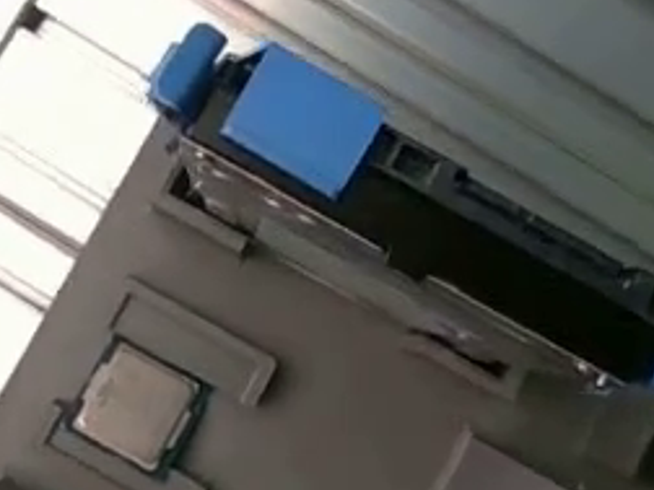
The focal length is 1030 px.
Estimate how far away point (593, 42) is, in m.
0.357
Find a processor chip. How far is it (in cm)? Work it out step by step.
Position in the image: (136, 410)
Opposite edges: (88, 380), (181, 431)
Size in the image = √((181 - 88)² + (431 - 380)²) = 106 px
Physical size ≈ 3.4 cm
Depth = focal length · physical size / size in the image = 1030 · 3.4 / 106 = 33.0 cm
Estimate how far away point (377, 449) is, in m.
0.342
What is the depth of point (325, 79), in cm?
19.5
